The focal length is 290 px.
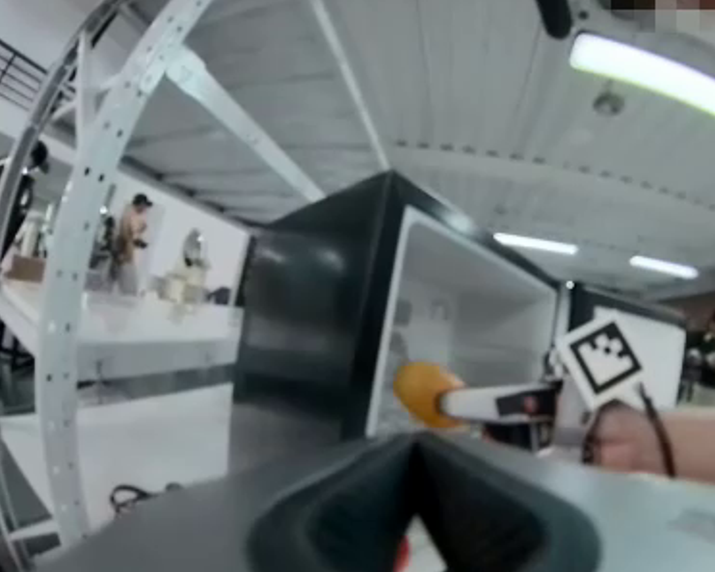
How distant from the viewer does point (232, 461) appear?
1.404ft

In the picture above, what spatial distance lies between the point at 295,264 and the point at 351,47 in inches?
88.55

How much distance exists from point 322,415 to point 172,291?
4.731 m

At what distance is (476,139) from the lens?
2461mm

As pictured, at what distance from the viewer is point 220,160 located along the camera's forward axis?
2.191ft

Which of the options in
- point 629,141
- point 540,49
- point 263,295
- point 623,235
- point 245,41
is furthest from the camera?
point 623,235

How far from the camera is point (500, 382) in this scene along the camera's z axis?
0.476 m

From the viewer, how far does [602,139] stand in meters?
1.805

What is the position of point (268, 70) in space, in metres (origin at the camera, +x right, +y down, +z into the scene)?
(-0.328, -0.733, 0.868)

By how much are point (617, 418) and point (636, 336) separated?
0.384m

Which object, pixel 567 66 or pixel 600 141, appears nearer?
pixel 567 66

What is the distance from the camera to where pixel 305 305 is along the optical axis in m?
0.277

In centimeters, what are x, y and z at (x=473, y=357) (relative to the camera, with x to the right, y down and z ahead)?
(22.6, 14.4, 53.3)

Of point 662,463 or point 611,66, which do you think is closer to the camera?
point 662,463

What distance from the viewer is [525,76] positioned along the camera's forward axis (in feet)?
5.096

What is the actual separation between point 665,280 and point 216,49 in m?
6.843

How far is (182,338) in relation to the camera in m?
0.482

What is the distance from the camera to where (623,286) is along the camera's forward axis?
14.508 ft

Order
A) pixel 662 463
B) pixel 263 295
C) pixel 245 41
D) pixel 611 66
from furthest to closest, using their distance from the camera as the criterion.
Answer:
pixel 611 66, pixel 245 41, pixel 263 295, pixel 662 463

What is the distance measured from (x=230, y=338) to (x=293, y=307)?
36.3cm

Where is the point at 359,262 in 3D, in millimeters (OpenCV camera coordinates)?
(1, -17, 215)

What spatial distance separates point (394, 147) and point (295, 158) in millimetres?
1772

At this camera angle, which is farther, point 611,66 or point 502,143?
point 502,143
